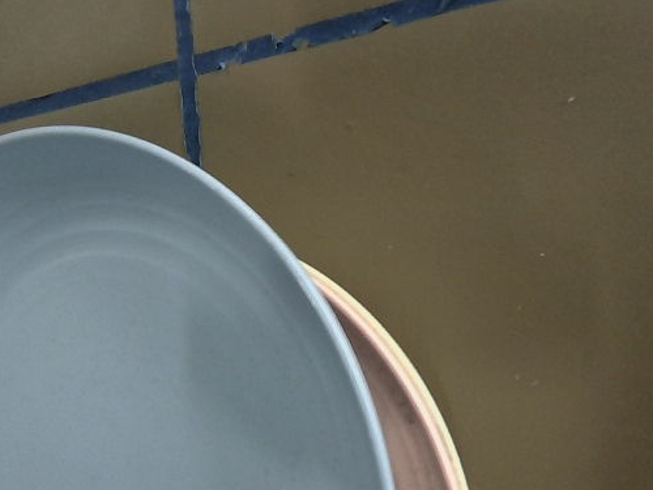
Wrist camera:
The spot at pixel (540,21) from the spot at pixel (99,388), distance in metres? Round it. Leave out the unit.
0.20
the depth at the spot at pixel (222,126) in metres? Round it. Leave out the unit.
0.27
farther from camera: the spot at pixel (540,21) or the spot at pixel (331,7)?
spot at pixel (331,7)
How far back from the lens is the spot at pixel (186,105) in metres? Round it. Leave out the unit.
0.28
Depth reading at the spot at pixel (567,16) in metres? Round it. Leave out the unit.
0.21
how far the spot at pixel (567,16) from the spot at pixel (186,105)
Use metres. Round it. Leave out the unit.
0.17
